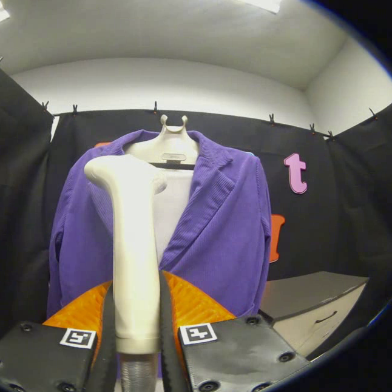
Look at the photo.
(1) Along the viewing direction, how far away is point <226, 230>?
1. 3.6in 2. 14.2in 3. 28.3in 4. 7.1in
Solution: 2.
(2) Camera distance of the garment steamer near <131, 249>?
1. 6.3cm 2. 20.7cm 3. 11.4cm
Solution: 3.
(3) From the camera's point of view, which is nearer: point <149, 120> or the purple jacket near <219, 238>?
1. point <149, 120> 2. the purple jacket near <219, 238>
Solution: 2.
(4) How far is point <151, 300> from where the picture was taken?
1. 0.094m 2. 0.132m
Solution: 1.
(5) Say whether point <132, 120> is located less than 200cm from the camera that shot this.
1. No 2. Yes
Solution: 2.
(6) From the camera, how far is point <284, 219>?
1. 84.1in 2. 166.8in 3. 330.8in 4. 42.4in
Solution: 4.
